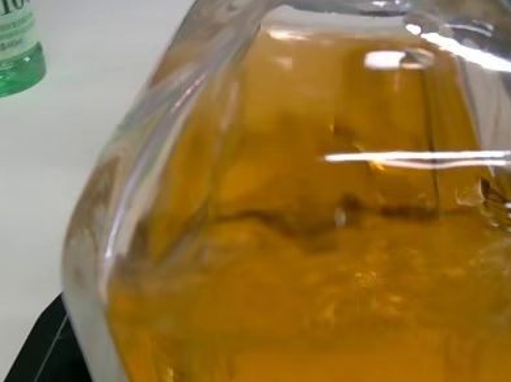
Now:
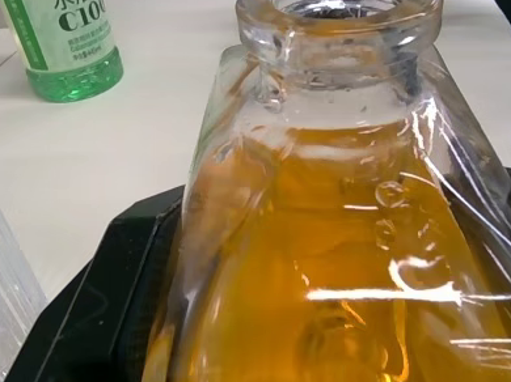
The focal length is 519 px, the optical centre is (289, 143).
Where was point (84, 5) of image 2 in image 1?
out of view
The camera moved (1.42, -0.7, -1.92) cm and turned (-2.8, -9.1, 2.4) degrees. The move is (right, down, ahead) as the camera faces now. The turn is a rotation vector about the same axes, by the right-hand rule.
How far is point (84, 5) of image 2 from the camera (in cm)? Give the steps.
In image 1: out of view, so can't triangulate
Depth ≈ 32.8 cm
